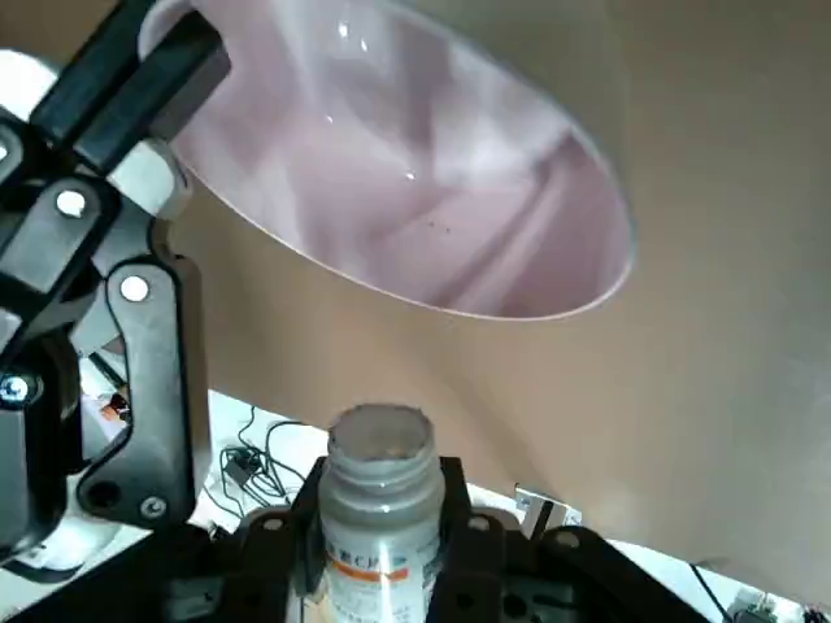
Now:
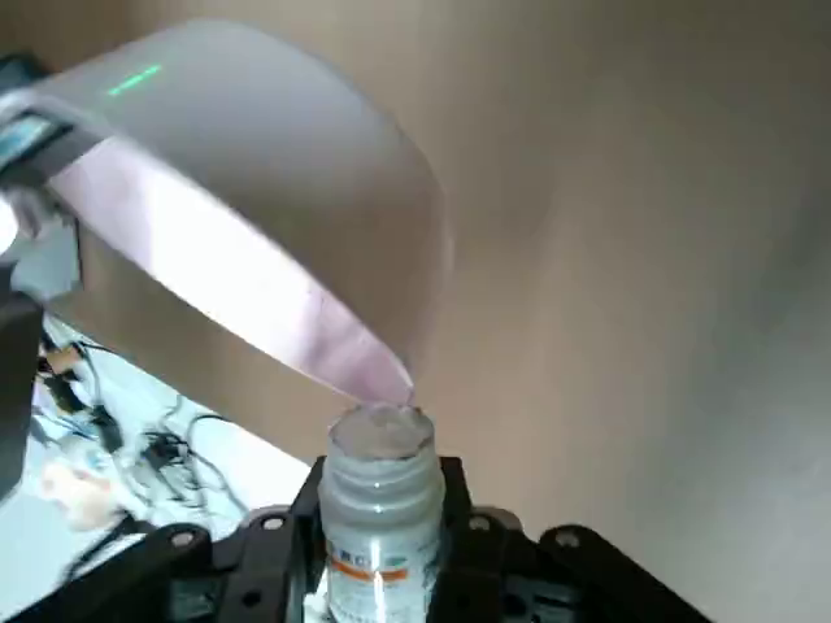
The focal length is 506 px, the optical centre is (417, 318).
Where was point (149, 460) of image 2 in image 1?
[232, 474]
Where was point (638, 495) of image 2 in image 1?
[746, 427]
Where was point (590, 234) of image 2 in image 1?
[661, 166]
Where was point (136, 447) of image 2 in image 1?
[219, 464]
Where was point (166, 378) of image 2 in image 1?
[234, 392]
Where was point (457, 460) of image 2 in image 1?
on the gripper
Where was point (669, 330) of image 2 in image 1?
[762, 250]
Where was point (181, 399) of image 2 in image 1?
[254, 411]
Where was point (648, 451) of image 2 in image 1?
[753, 380]
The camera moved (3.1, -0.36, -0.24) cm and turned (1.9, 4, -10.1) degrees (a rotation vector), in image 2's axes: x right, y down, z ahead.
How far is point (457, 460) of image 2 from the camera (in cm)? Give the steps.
Same point in image 1: it moves with the camera, so can't triangulate
Estimated depth ~ 14.6 cm
